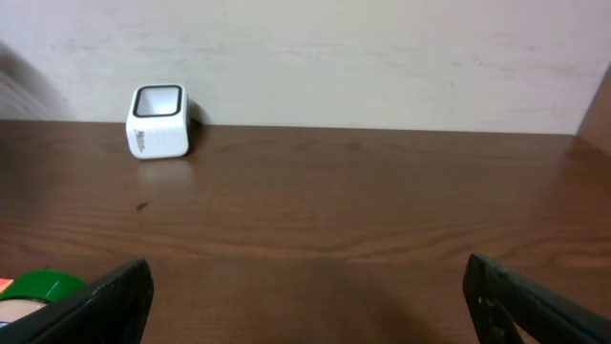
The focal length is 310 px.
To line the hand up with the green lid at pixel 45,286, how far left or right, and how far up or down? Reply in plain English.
In the wrist camera view, aligning the jaws with the green lid at pixel 45,286 takes a move of 17.6 centimeters to the left and 8.7 centimeters down.

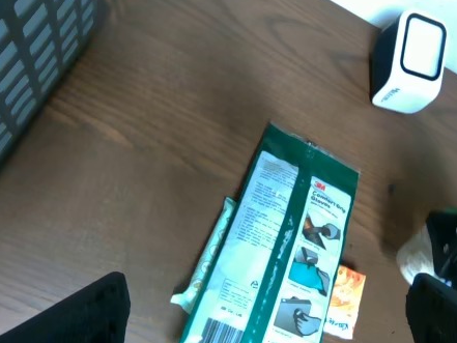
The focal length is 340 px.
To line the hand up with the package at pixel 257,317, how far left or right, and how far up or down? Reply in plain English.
In the wrist camera view, aligning the jaws with the package at pixel 257,317 takes a move of 0.7 centimeters to the left and 19.7 centimeters down.

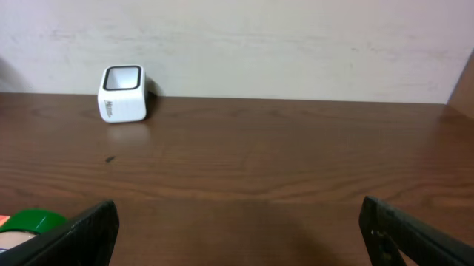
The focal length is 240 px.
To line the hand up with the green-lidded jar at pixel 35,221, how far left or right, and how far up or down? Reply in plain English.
In the wrist camera view, aligning the jaws with the green-lidded jar at pixel 35,221 takes a move of 17.6 centimeters to the left and 8.7 centimeters down.

